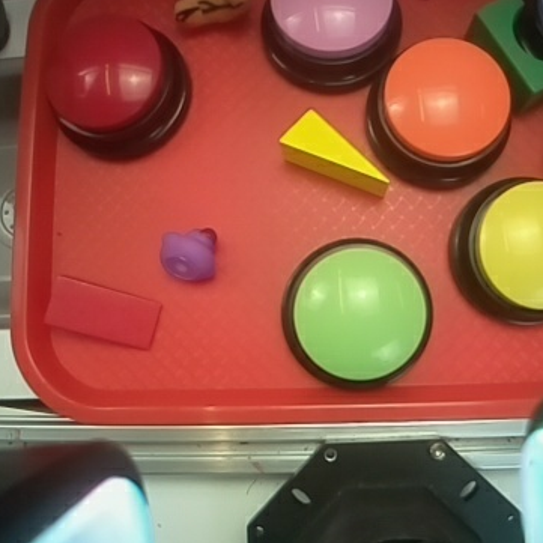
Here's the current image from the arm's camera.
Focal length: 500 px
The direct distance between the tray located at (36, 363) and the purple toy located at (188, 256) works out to 110 mm.
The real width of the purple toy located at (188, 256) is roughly 29 mm.
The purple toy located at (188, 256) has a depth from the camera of 270 mm.
